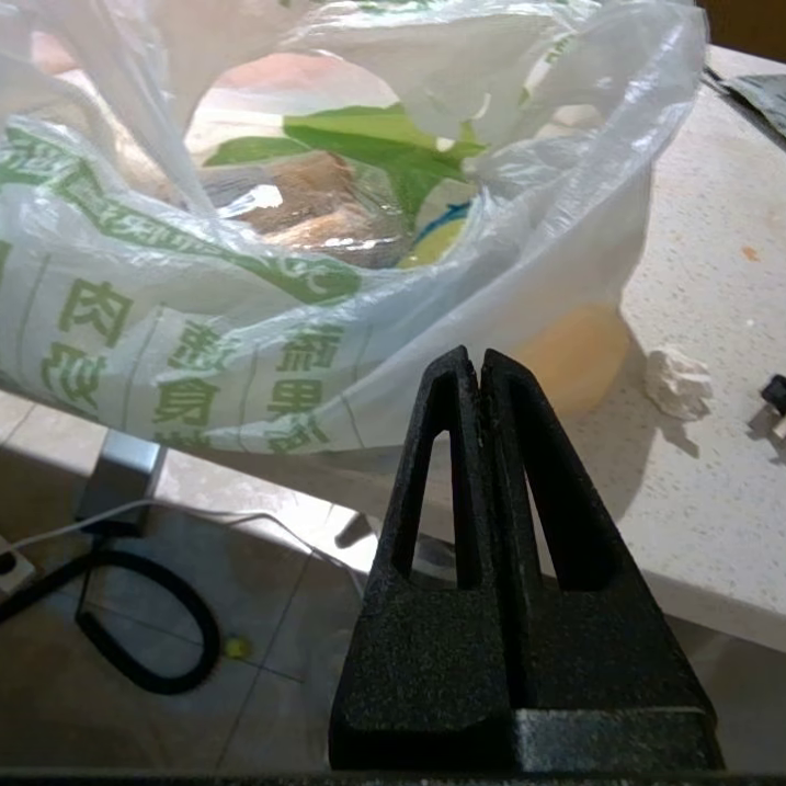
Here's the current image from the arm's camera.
**Please state how far the white scrap at [674, 379] has to travel left/right, up/down and forward/back, in directions relative to the camera, to get to the bag at [207, 335].
(A) 25 centimetres to the right, then 2 centimetres up, then 11 centimetres back (B) 25 centimetres to the left, then 2 centimetres up, then 11 centimetres back**
B

**Hey, can you tell me if the white scrap is wider than 2 centimetres?
(A) Yes (B) No**
A

